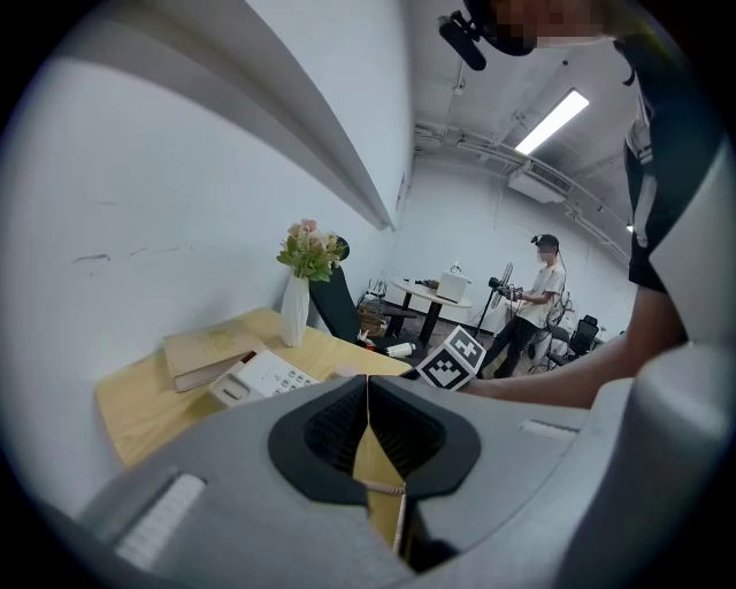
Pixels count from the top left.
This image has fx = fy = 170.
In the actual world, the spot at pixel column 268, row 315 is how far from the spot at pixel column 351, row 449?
0.6 m.

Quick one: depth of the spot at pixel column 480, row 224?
2.9 m.

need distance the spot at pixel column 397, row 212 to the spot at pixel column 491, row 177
2.2 m.

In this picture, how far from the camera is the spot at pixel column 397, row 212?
2.9 m.

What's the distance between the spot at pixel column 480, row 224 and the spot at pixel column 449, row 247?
0.8 m.

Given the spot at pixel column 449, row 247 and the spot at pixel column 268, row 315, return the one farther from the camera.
The spot at pixel column 449, row 247.

